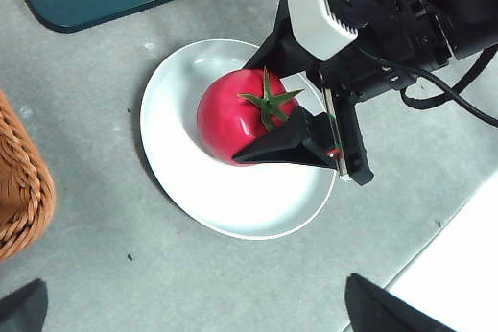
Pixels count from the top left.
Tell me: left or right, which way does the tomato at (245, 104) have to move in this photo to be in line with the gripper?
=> Left.
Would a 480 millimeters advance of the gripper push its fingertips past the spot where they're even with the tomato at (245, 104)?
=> Yes.
